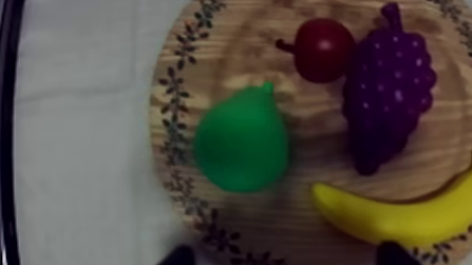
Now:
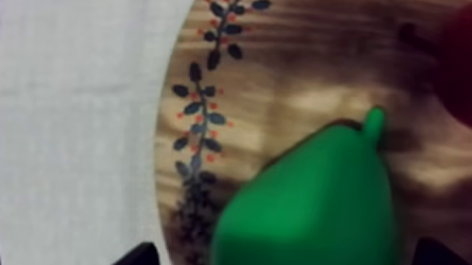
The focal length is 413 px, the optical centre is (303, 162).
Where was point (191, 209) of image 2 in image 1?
[173, 144]
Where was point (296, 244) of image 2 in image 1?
[238, 123]
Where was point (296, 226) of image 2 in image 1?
[237, 116]
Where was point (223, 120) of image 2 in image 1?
[188, 95]
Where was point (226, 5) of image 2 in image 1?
[185, 36]
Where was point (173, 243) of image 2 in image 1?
[162, 166]
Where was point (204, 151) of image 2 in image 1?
[179, 112]
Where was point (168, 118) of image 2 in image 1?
[157, 96]
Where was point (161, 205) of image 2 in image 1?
[154, 145]
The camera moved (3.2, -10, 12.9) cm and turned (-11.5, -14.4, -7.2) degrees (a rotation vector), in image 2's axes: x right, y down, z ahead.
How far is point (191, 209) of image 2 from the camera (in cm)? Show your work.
Same point in image 1: (173, 144)
Lens distortion: small
With the camera's turn undone = (173, 144) rotated by (11.5, 14.4, 7.2) degrees = (287, 52)
Disparity in y = 52 - 209 = -157 px
Pixels from centre = 52 - 162 = -110 px
Depth = (focal length * move down - pixels from centre * move ahead) / disparity = (413 * (-10) - (-110) * 12.9) / (-157) = (-4130 - (-1419)) / (-157) = -2711 / (-157) = 17.3 cm
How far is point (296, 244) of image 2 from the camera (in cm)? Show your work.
Same point in image 1: (238, 123)
Lens distortion: small
With the camera's turn undone = (238, 123) rotated by (11.5, 14.4, 7.2) degrees = (353, 35)
Disparity in y = 35 - 244 = -209 px
Pixels from centre = 35 - 162 = -127 px
Depth = (focal length * move down - pixels from centre * move ahead) / disparity = (413 * (-10) - (-127) * 12.9) / (-209) = (-4130 - (-1638.3)) / (-209) = -2491.7 / (-209) = 11.9 cm
